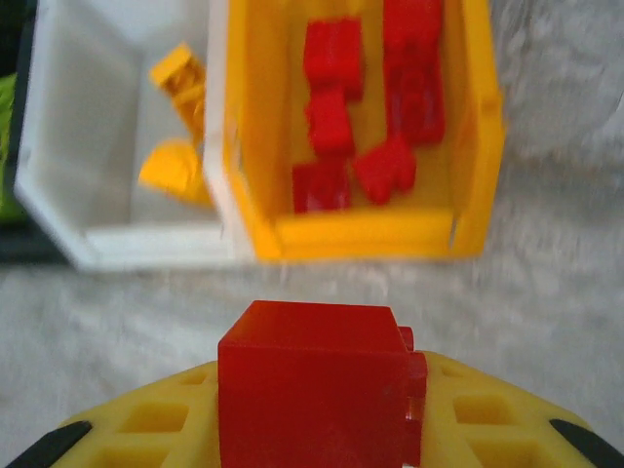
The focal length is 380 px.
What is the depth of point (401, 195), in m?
0.23
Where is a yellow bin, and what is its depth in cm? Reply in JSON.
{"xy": [439, 221], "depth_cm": 18.5}
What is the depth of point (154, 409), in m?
0.07
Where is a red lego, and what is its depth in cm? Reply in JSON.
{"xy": [334, 49], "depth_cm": 21.4}
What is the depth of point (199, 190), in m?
0.23
